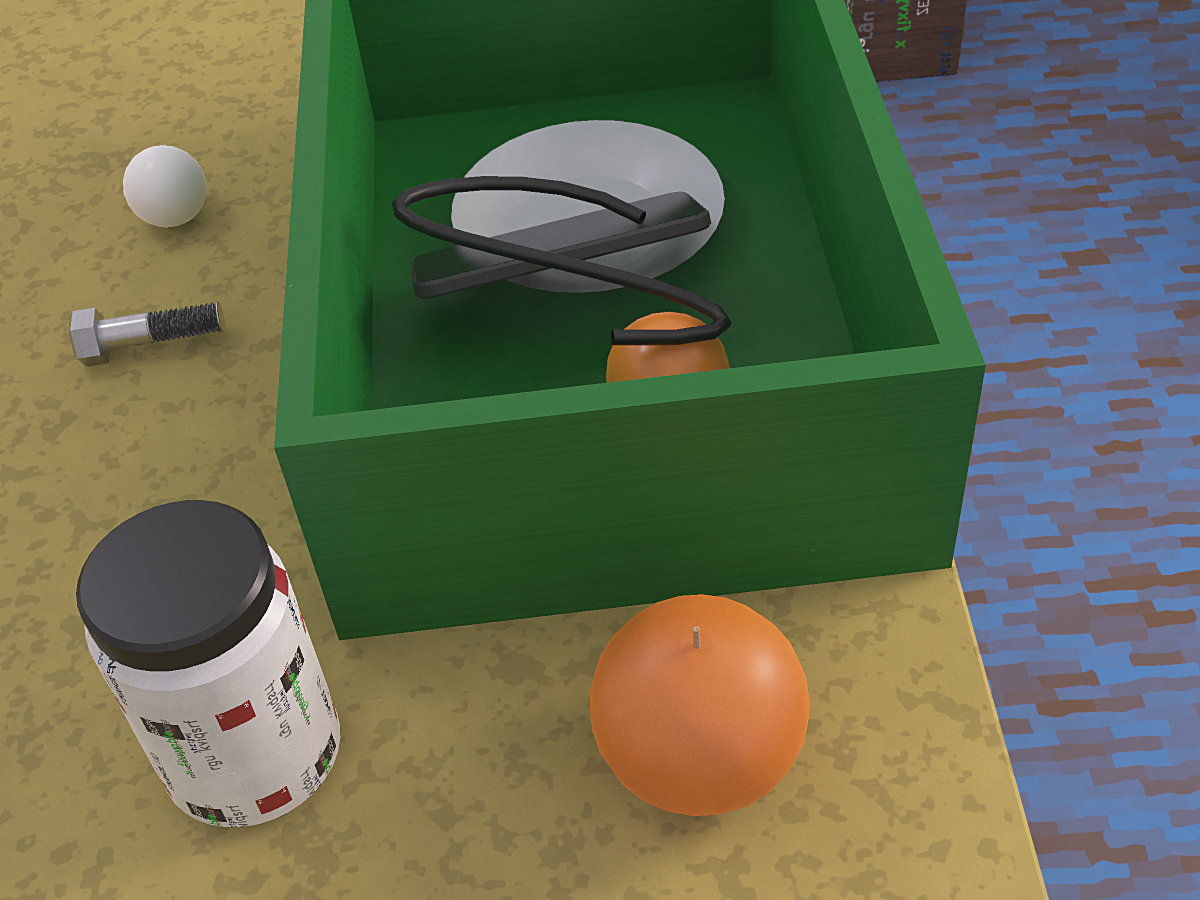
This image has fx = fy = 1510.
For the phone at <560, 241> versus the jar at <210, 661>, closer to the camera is the jar.
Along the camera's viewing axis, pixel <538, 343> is 74.2 centimetres out.
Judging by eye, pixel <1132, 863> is 132.3 centimetres from the camera.
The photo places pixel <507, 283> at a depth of 77.4 centimetres.
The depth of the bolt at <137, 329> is 74.7 centimetres.
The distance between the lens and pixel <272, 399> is 73.2 centimetres.
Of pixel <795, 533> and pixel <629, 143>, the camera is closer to pixel <795, 533>.
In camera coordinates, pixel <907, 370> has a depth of 54.9 centimetres.
